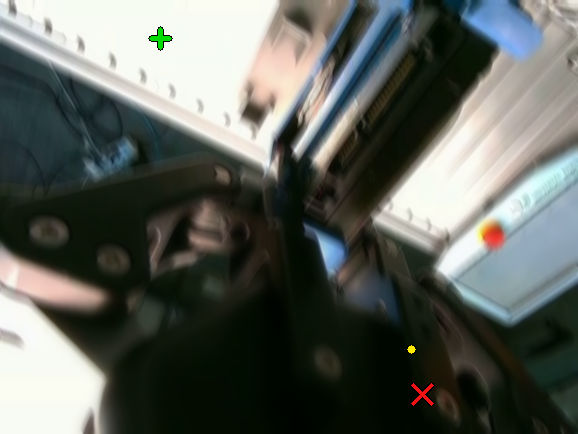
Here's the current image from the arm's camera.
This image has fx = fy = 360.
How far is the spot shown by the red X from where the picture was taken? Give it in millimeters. 73 mm
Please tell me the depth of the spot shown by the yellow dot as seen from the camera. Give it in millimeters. 83 mm
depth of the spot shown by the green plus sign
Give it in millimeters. 434 mm
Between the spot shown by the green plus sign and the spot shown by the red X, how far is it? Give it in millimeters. 477 mm
